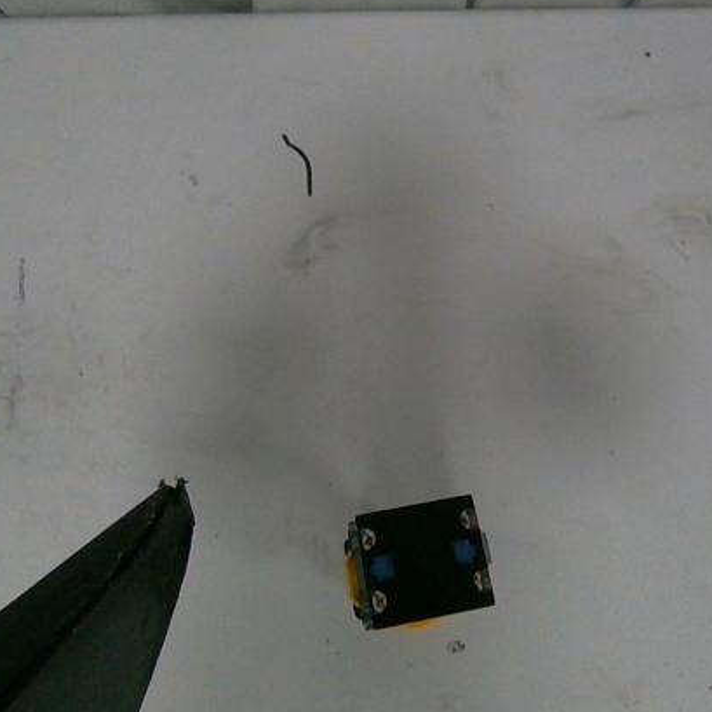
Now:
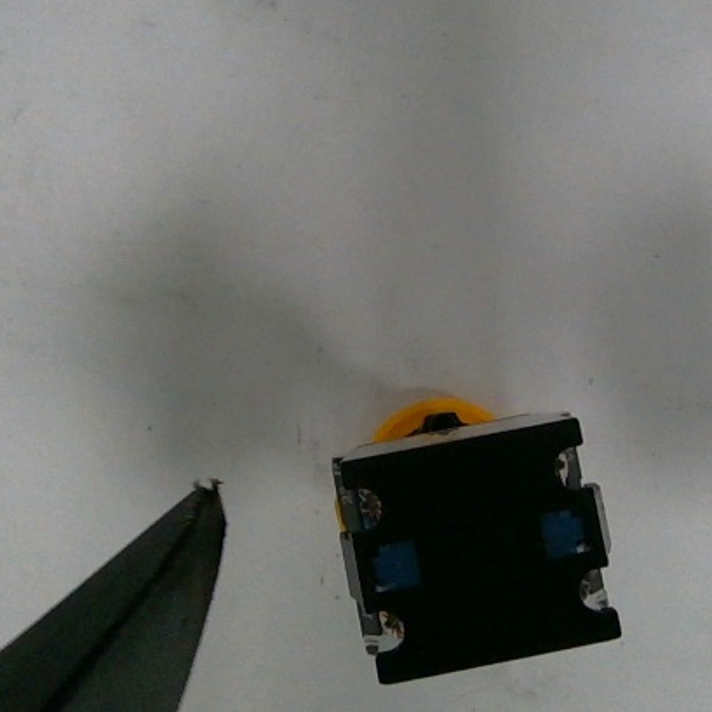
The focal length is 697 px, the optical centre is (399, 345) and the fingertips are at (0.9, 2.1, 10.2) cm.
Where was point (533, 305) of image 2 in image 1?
[465, 455]
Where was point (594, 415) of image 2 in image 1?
[506, 527]
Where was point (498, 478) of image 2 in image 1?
[432, 523]
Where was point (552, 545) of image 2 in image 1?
[459, 557]
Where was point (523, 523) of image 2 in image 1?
[445, 545]
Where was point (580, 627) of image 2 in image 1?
[474, 598]
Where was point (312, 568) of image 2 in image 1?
[321, 633]
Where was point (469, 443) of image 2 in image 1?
[418, 506]
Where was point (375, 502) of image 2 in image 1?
[371, 535]
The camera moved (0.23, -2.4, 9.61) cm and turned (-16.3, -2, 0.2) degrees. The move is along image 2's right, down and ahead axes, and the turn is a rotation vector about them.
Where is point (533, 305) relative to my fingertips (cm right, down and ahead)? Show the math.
In image 1: (465, 455)
Lens distortion: small
With the camera's turn undone = (465, 455) rotated by (16.3, 2, -0.2) degrees = (490, 255)
Shift in y = 255 - 305 = -50 px
Pixels from centre = 255 - 345 = -90 px
Depth = (focal length * move down - pixels from centre * move ahead) / shift = (697 * (-2.4) - (-90) * 9.61) / (-50) = (-1672.8 - (-864.9)) / (-50) = -807.9 / (-50) = 16.2 cm
Right of the camera = (x - centre x) * depth / focal length = (533 - 399) * 16.2 / 697 = 3.1 cm
Down from the camera = (y - centre y) * depth / focal length = (305 - 345) * 16.2 / 697 = -0.9 cm
From the fingertips = (right, down, depth) - fingertips = (3.1, -0.9, 16.2) - (0.9, 2.1, 10.2) = (2.2, -3.0, 6.0) cm
Would closing now pinch that exact spot? no
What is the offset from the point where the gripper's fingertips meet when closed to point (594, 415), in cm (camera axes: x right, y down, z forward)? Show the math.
In image 1: (506, 527)
Lens distortion: small
With the camera's turn undone = (506, 527) rotated by (16.3, 2, -0.2) degrees = (528, 325)
Shift in y = 325 - 415 = -90 px
Pixels from centre = 325 - 345 = -20 px
Depth = (focal length * move down - pixels from centre * move ahead) / shift = (697 * (-2.4) - (-20) * 9.61) / (-90) = (-1672.8 - (-192.2)) / (-90) = -1480.6 / (-90) = 16.5 cm
Right of the camera = (x - centre x) * depth / focal length = (594 - 399) * 16.5 / 697 = 4.6 cm
Down from the camera = (y - centre y) * depth / focal length = (415 - 345) * 16.5 / 697 = 1.7 cm
From the fingertips = (right, down, depth) - fingertips = (4.6, 1.7, 16.5) - (0.9, 2.1, 10.2) = (3.7, -0.4, 6.3) cm
Would closing now pinch that exact spot? no
